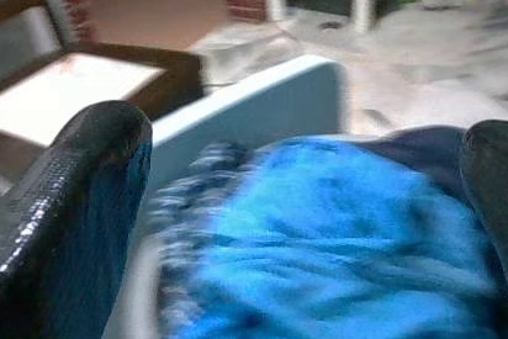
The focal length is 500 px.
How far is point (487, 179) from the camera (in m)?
0.090
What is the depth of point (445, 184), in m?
0.430
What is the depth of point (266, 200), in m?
0.380
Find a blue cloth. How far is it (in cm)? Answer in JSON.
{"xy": [348, 291], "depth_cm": 30.4}
